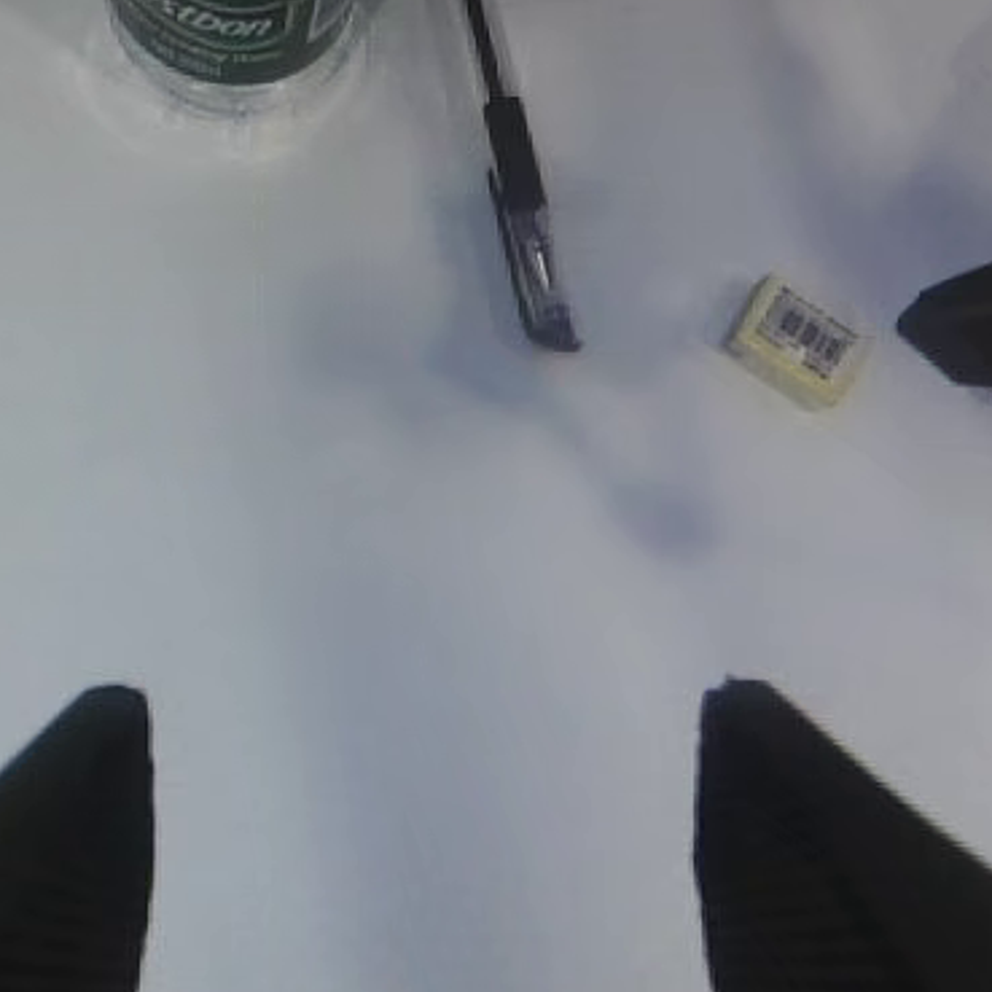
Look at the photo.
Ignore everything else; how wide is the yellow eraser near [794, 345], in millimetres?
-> 23 millimetres
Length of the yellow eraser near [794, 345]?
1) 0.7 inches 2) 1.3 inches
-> 2
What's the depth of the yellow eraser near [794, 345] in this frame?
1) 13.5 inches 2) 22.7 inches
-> 1
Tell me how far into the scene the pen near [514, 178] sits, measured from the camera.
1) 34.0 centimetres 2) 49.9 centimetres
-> 1
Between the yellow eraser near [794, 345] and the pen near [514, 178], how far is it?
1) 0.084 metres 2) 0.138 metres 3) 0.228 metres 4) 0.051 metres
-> 1
